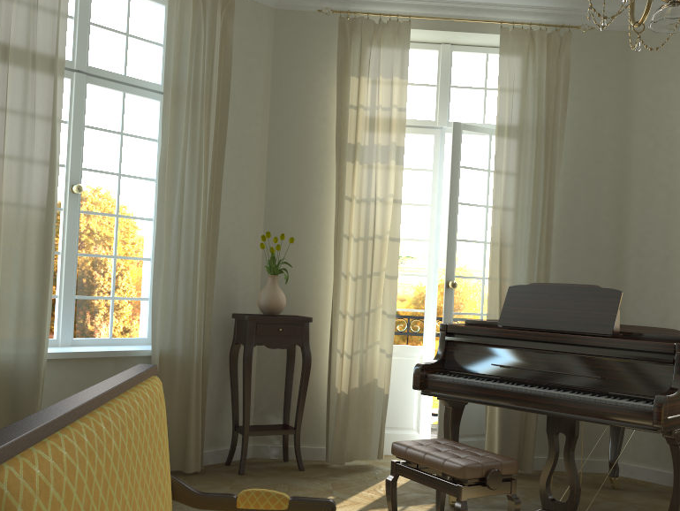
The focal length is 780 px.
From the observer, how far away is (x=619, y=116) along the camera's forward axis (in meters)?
6.23

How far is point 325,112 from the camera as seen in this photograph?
615 centimetres

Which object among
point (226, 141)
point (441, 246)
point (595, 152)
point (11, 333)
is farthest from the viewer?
point (441, 246)

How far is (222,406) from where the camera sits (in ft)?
19.1

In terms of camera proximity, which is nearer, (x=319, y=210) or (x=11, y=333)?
(x=11, y=333)

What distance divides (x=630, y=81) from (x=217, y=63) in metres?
3.22

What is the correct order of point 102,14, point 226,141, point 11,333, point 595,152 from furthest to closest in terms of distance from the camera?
point 595,152 > point 226,141 > point 102,14 > point 11,333

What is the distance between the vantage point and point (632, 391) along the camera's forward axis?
4.05 m

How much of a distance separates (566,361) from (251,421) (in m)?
2.67

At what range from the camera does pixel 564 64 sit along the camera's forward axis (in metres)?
6.05

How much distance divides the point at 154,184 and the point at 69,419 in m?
4.43

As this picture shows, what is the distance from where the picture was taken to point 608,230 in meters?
6.19

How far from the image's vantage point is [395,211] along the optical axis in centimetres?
596

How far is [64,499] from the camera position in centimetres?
129

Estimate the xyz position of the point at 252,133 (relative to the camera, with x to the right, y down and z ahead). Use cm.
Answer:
(-67, -93, 601)

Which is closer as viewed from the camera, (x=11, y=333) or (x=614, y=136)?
(x=11, y=333)

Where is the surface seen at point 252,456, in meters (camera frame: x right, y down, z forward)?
(-0.68, 1.55, 6.00)

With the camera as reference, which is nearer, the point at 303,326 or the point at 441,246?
the point at 303,326

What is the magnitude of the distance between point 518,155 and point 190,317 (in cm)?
274

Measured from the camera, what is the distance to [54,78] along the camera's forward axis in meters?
4.59

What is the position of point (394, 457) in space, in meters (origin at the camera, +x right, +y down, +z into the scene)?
(0.44, 1.63, 6.28)

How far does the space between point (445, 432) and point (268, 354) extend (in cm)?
170

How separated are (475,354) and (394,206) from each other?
1.62m
